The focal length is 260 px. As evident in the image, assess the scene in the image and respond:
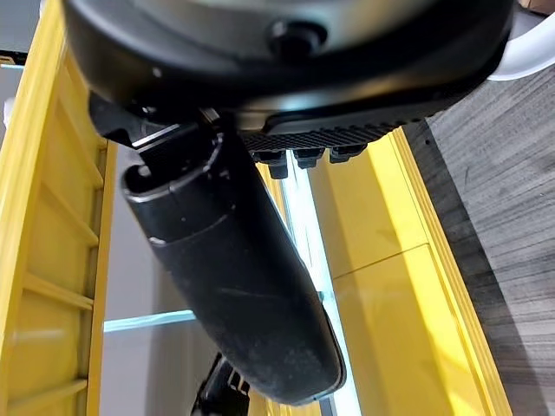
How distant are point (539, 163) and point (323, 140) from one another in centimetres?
70.5

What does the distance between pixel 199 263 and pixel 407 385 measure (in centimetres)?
81.4

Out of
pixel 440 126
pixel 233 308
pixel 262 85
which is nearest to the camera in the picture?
pixel 262 85

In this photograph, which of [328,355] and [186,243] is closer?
[186,243]

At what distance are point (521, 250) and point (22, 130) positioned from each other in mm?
975

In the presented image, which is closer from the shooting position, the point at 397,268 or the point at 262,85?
the point at 262,85

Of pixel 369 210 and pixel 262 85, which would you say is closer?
pixel 262 85

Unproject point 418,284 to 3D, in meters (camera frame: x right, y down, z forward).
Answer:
(0.338, 0.160, 0.620)

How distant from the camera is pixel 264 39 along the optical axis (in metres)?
0.045

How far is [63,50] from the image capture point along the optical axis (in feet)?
1.617

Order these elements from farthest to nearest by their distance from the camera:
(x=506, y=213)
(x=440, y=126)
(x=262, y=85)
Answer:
(x=440, y=126) → (x=506, y=213) → (x=262, y=85)

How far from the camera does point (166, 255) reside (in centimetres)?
6.3

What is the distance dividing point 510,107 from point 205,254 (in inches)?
30.86

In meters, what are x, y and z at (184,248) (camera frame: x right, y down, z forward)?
(-0.022, 0.007, 0.063)

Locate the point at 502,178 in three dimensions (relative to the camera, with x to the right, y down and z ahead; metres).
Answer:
(0.523, -0.091, 0.600)

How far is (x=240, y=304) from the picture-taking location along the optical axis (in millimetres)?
72

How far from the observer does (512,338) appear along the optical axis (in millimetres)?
599

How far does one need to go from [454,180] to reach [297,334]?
793 millimetres

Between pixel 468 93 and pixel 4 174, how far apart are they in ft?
1.731

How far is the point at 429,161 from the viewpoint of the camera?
0.766 metres

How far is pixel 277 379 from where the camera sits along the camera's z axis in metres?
0.087

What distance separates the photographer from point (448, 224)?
2.380ft

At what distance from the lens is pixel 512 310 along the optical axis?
597 mm
